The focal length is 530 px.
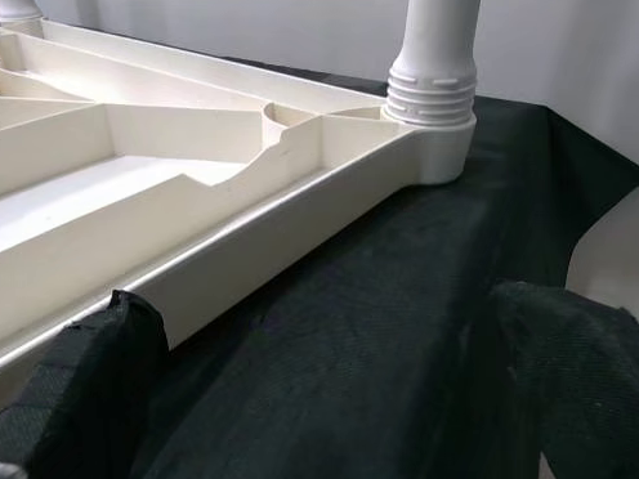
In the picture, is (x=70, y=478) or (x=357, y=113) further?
(x=357, y=113)

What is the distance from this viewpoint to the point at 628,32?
1.551 feet

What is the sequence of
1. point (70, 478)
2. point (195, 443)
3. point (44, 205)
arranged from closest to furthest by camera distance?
point (70, 478)
point (195, 443)
point (44, 205)

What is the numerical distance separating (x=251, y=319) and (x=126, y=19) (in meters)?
0.66

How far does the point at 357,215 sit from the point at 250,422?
4.90 inches

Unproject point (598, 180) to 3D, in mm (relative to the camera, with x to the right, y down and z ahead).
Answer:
(266, -56, 521)

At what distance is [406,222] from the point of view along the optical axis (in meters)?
0.28

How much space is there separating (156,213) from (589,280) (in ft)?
1.66

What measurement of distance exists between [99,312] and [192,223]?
145 millimetres

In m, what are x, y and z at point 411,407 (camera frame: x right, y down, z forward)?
(0.030, 0.054, 0.171)

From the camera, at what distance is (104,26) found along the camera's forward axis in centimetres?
74.2

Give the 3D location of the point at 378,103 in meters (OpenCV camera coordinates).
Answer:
(0.035, -0.080, 0.318)

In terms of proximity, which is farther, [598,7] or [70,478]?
[598,7]

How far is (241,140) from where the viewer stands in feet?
1.06

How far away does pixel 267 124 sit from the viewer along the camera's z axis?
0.31 meters

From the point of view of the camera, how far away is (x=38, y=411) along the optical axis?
63mm

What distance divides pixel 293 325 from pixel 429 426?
63 mm

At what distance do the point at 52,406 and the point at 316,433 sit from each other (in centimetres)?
10.8

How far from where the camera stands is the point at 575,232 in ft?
1.78

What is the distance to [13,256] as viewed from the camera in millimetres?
163

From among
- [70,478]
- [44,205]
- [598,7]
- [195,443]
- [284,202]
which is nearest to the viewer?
[70,478]

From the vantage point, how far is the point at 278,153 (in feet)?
0.90

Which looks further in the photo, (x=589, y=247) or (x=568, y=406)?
(x=589, y=247)
